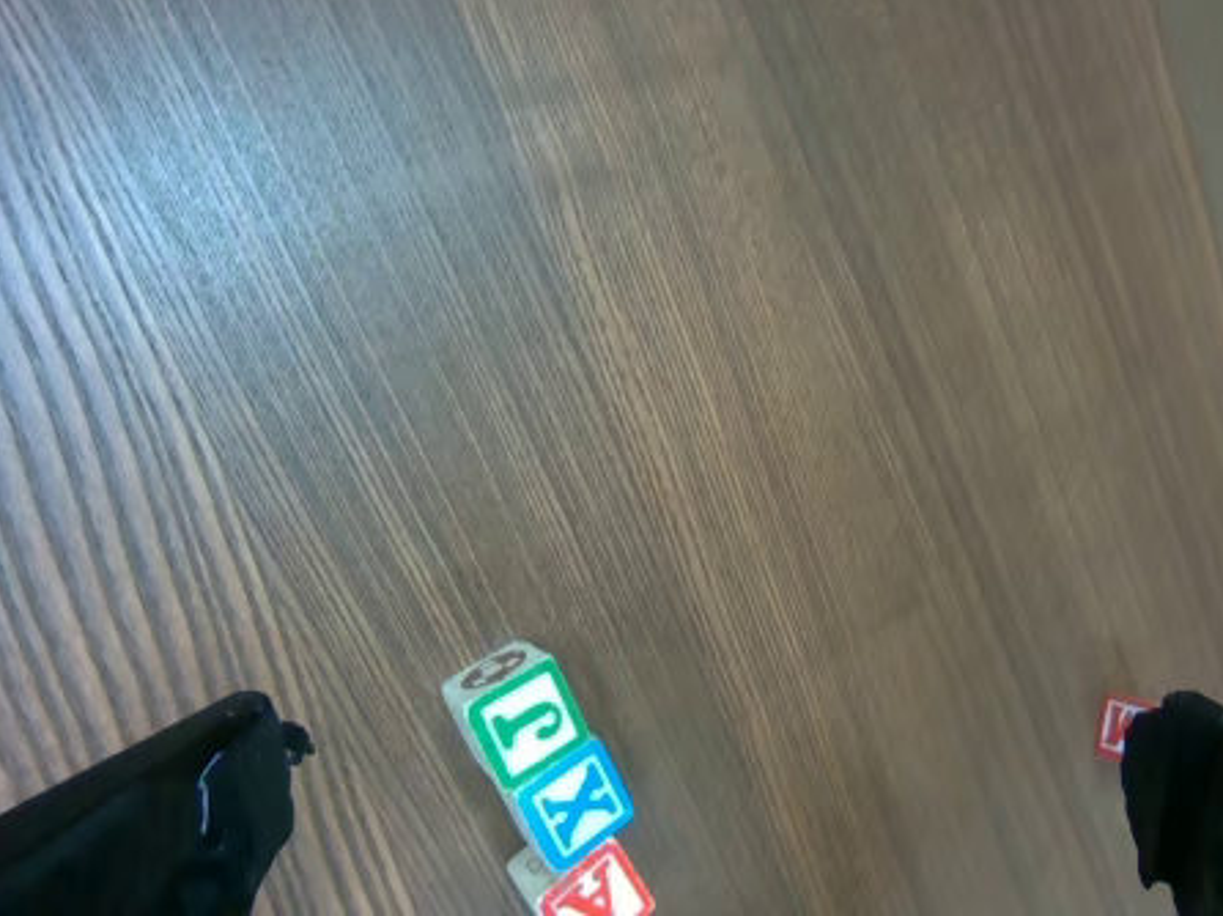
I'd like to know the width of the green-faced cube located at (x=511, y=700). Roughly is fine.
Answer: Approximately 32 millimeters.
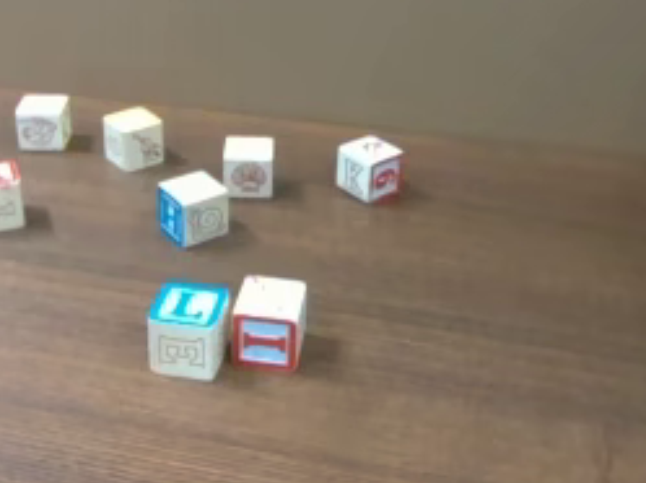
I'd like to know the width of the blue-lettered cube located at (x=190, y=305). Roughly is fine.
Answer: Approximately 33 millimeters.
